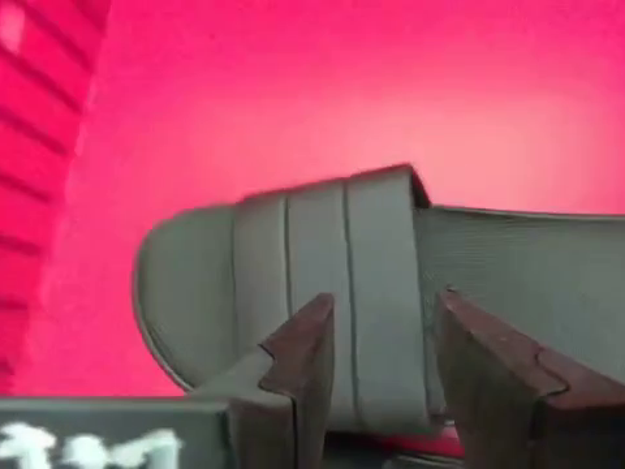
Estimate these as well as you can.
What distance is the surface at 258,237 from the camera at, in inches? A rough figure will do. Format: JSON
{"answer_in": 8}
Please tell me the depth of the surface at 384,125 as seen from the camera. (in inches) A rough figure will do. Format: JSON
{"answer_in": 10}
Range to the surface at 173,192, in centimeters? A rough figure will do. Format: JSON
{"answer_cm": 26}
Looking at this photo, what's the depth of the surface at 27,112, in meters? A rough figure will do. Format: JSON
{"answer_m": 0.25}
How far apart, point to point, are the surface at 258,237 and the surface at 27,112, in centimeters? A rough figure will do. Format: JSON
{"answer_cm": 17}
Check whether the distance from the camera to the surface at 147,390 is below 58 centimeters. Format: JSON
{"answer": true}
